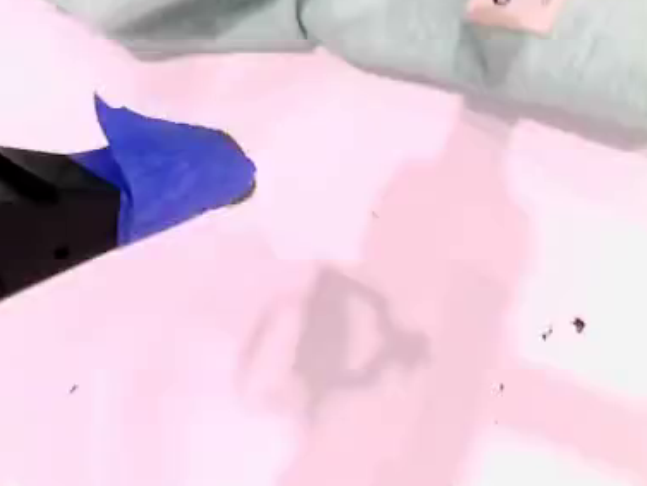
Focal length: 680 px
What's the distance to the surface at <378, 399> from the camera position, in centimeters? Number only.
17.9
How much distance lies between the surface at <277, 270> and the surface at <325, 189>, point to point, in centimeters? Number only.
2.9
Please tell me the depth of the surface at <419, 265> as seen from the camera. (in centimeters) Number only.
16.8
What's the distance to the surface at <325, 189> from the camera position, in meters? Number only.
0.182
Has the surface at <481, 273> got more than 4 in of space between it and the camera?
Yes.
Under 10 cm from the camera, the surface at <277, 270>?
No.
